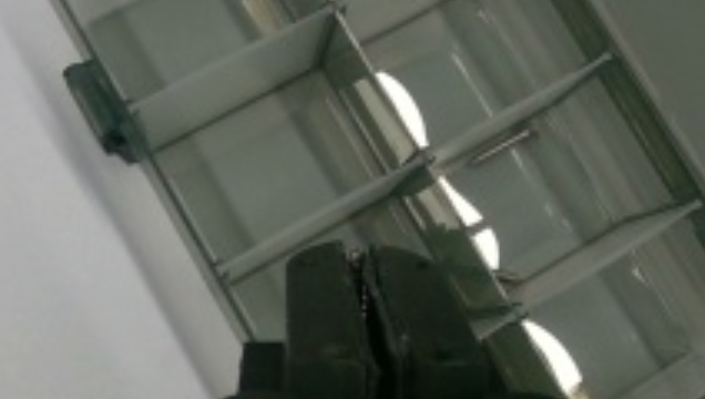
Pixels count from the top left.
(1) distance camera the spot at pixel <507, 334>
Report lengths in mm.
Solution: 200
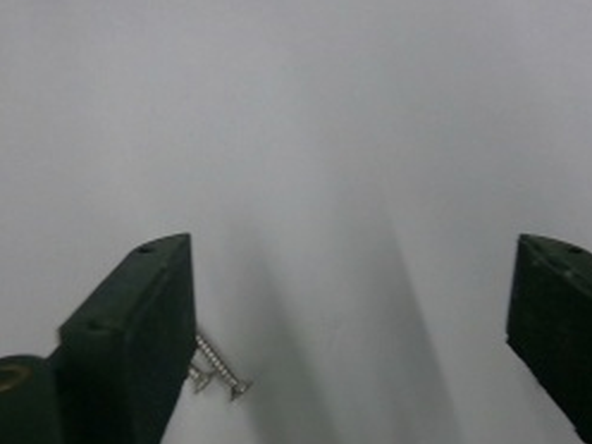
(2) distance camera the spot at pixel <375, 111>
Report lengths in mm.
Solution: 142
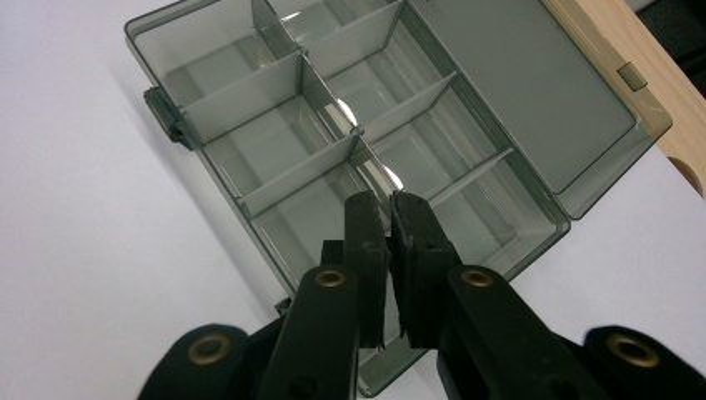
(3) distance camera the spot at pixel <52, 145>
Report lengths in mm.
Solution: 184
